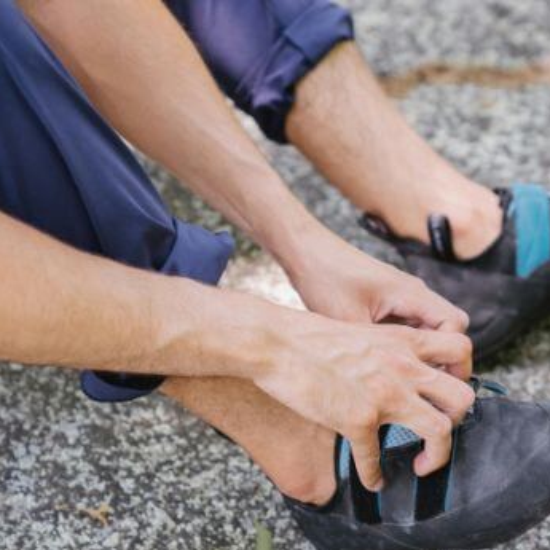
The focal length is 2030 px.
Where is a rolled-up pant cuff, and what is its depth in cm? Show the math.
Position in the image: (182, 263)
Edge pixels: (106, 402), (219, 233)
Size in pixels = √((219 − 106)² + (402 − 233)²) = 203 px
Actual size ≈ 12.5 cm
Depth = focal length × actual size ÷ size in pixels = 2030 × 12.5 ÷ 203 = 125.0 cm
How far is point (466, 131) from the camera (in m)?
1.710
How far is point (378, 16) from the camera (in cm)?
188.3
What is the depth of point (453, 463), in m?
1.257
